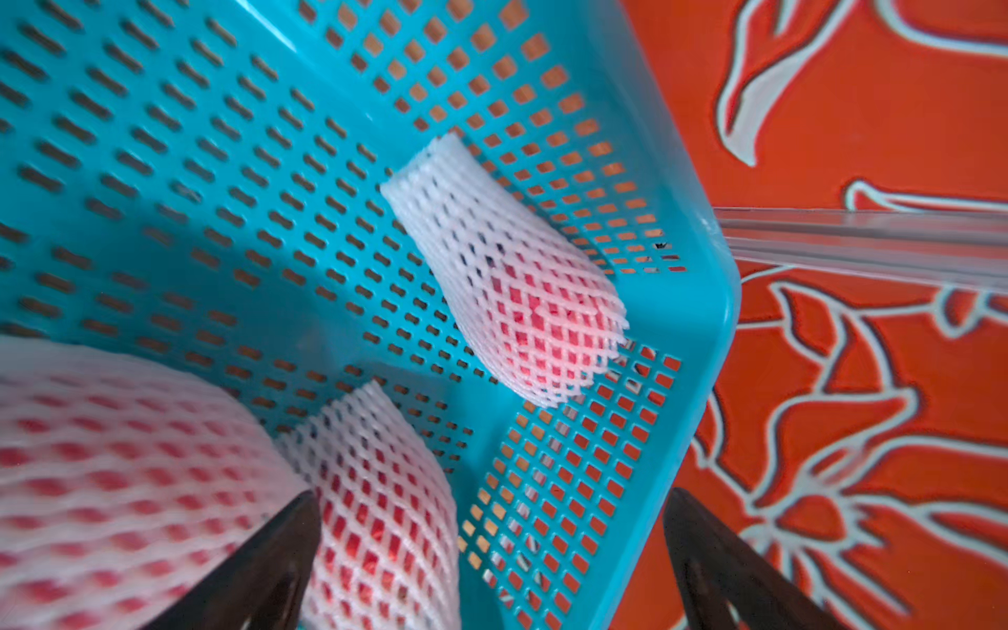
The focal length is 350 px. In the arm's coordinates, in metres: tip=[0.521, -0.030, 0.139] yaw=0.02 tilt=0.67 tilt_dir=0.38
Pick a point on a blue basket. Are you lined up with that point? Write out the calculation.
Blue basket: pixel (208, 132)
Where the gripper would land, going straight down: (365, 363)
Error right in the image ≈ -0.051 m
Error up in the image ≈ 0.099 m
Image right, in the arm's axes = (cos(yaw), sin(yaw)) = (cos(0.02), sin(0.02)) = (1.000, 0.020)
Image up, in the arm's axes = (-sin(yaw), cos(yaw)) = (-0.020, 1.000)
Move = error right * image right + error up * image up = -0.051 * (1.000, 0.020) + 0.099 * (-0.020, 1.000) = (-0.053, 0.098) m
Target = tip + move = (0.521, -0.030) + (-0.053, 0.098) = (0.468, 0.068) m
Length of the move = sqrt((-0.053)^2 + 0.098^2) = 0.111 m
Lined up (within 0.02 m)? 0.111 >= 0.02, so no
